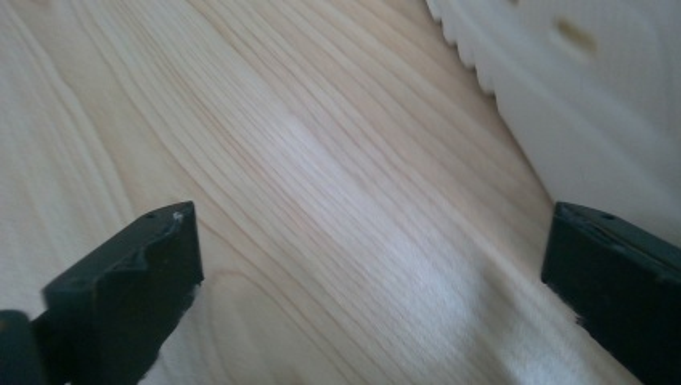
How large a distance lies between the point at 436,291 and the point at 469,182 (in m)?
0.04

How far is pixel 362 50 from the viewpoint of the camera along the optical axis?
0.16 meters

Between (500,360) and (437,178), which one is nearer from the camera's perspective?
(500,360)

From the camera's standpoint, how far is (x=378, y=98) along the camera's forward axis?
148 millimetres

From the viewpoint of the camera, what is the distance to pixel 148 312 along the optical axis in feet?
0.21

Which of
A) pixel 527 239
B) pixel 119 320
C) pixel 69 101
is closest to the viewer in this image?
pixel 119 320

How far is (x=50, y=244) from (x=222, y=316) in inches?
2.68

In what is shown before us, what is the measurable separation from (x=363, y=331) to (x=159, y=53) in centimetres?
15.0

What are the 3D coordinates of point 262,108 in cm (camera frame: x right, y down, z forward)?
(-3.2, -3.5, 14.6)

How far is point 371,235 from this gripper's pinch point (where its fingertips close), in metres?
0.01

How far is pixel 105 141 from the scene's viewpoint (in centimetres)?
13.9

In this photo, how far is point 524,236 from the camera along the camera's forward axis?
0.12m

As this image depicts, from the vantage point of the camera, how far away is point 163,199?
5.04 inches

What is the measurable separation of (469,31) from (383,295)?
0.376 ft

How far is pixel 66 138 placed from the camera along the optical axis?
140 millimetres

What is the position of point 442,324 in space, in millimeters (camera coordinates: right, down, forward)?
(32, 42, 109)

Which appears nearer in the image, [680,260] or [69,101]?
[680,260]

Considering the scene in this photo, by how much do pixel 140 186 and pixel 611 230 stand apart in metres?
0.14

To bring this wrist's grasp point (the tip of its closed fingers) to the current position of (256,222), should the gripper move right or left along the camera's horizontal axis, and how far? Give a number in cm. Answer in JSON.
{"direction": "left", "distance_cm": 3.9}

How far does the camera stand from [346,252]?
0.12 meters

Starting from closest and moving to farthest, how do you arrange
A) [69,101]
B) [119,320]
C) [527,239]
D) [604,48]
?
[119,320]
[604,48]
[527,239]
[69,101]

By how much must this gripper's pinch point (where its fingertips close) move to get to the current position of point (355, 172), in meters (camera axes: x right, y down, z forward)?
(-0.003, -0.014, 0.020)

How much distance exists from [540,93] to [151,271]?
0.13m

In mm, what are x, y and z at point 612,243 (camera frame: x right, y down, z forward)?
(54, 10, 68)

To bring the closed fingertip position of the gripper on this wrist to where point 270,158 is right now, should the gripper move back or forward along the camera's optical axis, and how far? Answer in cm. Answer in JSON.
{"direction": "forward", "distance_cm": 2.3}

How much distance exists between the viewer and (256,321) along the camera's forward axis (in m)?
0.11
